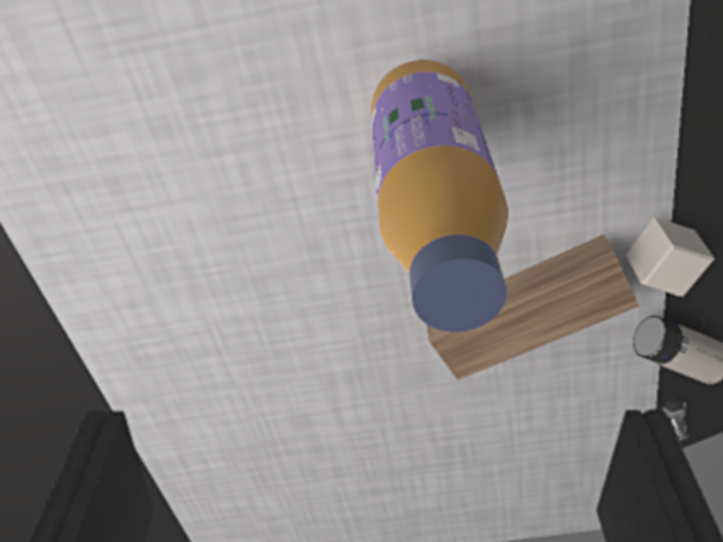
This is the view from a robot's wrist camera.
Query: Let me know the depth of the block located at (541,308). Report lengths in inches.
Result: 15.1 inches from the camera.
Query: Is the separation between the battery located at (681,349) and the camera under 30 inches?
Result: Yes
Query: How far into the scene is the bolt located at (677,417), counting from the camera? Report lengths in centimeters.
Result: Looks like 45.7 centimeters.
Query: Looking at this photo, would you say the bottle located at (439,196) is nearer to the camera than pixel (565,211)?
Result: Yes
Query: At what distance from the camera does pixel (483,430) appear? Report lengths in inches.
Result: I'd estimate 18.9 inches.
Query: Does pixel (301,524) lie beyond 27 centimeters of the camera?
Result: Yes
